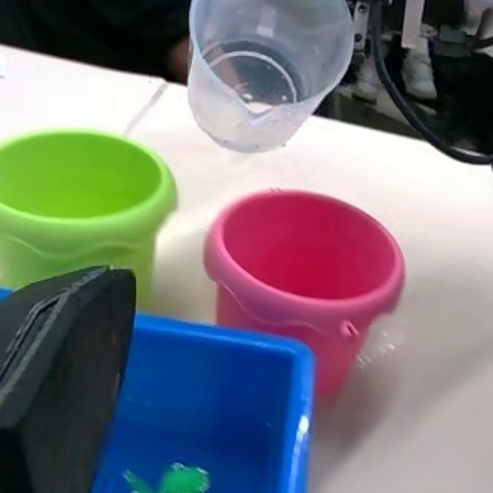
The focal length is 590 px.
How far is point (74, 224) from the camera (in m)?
0.292
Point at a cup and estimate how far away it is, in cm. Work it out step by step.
Position in the image: (268, 46)
Endpoints: (193, 48), (352, 51)
Size in pixels = sqrt((352 - 193)^2 + (51 - 48)^2) = 159 px
Actual size ≈ 9.1 cm
Distance = focal length * actual size / size in pixels = 590 * 9.1 / 159 = 33.8 cm
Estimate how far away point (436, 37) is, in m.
0.354
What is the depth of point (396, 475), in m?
0.322
